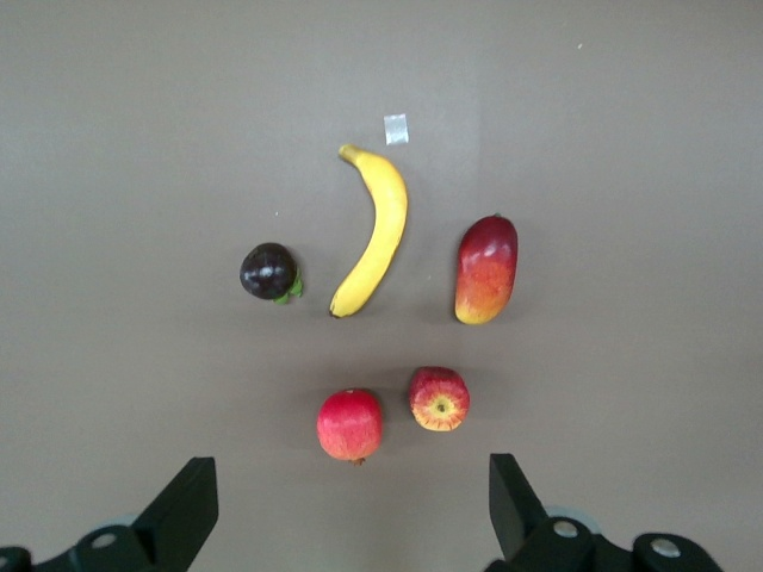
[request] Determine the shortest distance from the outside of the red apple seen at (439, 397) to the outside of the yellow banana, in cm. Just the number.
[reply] 10
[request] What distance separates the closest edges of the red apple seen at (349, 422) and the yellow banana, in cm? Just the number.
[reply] 8
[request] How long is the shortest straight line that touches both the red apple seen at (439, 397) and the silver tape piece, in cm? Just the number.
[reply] 25
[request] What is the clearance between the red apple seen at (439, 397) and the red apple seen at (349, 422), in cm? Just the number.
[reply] 3
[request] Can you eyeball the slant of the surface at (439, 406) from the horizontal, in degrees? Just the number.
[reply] 6
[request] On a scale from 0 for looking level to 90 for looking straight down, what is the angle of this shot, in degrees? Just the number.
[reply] 80
